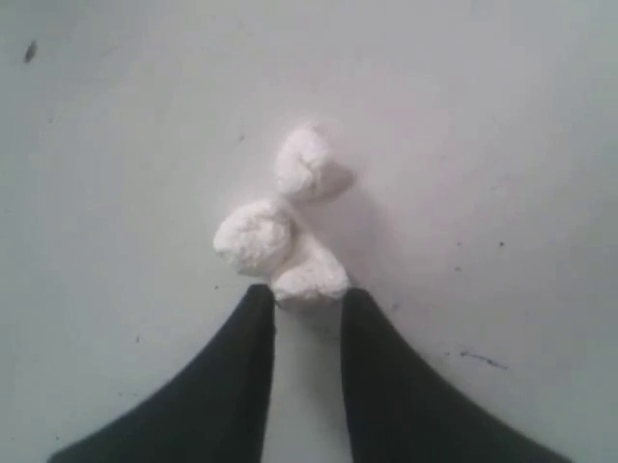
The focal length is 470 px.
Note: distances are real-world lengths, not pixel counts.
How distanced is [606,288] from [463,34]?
0.076m

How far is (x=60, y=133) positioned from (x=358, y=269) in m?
0.087

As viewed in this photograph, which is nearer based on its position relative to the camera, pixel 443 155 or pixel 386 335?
pixel 386 335

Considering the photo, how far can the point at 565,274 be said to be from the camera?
127 millimetres

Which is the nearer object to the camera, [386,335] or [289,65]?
[386,335]

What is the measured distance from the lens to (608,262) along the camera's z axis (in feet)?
0.413

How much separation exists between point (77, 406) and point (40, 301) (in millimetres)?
32

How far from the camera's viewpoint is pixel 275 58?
121mm

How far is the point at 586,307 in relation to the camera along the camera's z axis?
0.420 feet

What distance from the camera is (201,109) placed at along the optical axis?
4.87 inches

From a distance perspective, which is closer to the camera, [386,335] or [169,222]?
[386,335]

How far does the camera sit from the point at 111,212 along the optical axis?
0.423 ft

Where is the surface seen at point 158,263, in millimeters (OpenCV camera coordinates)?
(-41, 15, 131)

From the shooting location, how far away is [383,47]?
120 millimetres

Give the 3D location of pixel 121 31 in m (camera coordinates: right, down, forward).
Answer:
(-0.047, -0.045, 0.121)

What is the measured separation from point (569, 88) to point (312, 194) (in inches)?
2.72

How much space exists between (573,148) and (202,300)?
0.105 m

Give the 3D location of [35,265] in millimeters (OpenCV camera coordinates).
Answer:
(-75, 15, 132)

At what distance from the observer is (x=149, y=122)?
0.125 m

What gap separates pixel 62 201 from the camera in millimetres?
129

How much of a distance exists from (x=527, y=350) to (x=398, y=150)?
0.213 ft
